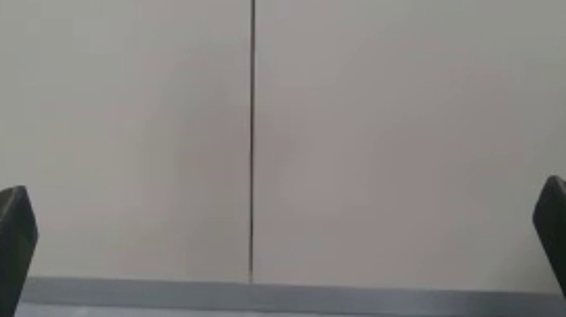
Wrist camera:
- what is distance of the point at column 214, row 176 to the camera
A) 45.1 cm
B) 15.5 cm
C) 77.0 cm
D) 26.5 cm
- C
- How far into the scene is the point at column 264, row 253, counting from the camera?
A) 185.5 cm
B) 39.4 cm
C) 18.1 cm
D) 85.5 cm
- D
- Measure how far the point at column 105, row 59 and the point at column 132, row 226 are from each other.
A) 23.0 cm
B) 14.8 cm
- A
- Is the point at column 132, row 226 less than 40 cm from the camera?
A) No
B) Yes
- A
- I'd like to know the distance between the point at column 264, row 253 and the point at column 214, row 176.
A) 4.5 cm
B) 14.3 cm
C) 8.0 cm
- B
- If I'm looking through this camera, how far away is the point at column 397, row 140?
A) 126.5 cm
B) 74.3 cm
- B
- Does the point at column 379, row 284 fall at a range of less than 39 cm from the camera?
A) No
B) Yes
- A
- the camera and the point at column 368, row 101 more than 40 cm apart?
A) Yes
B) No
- A
